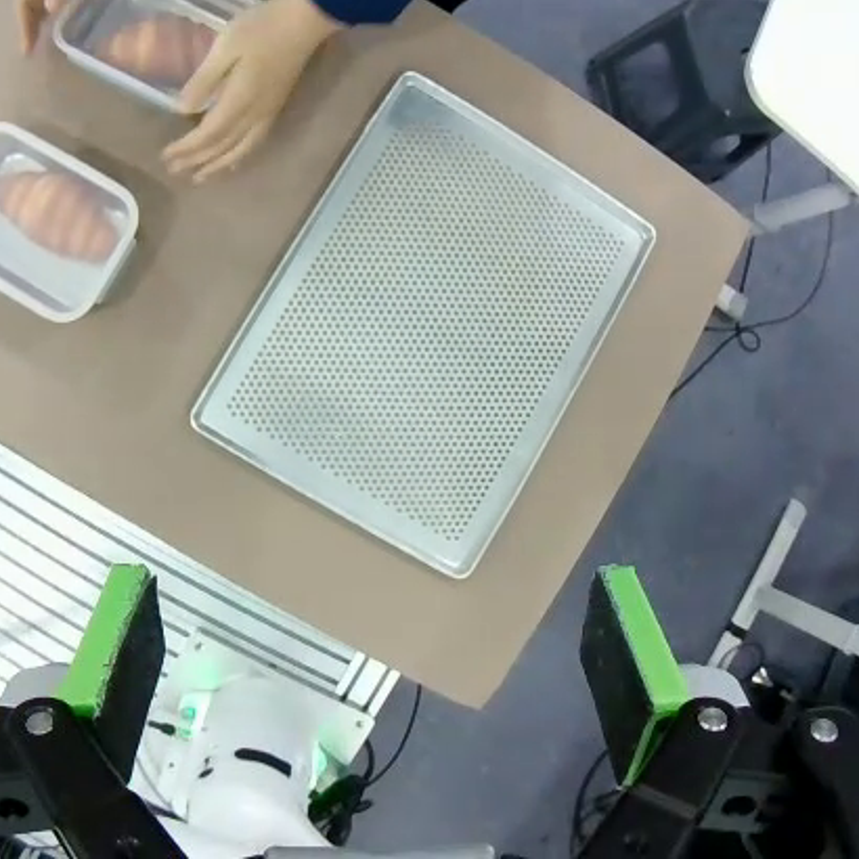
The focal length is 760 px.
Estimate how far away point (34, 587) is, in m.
0.814
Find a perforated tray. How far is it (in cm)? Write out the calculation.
Location: (399, 376)
Opposite edges: (324, 504), (535, 147)
Size in pixels = √((535 - 324)² + (504 - 147)²) = 415 px
Physical size ≈ 40.8 cm
Depth = focal length · physical size / size in pixels = 760 · 40.8 / 415 = 74.7 cm
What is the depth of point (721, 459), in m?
1.710
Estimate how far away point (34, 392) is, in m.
0.683
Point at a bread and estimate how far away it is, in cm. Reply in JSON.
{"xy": [55, 208], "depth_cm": 64.5}
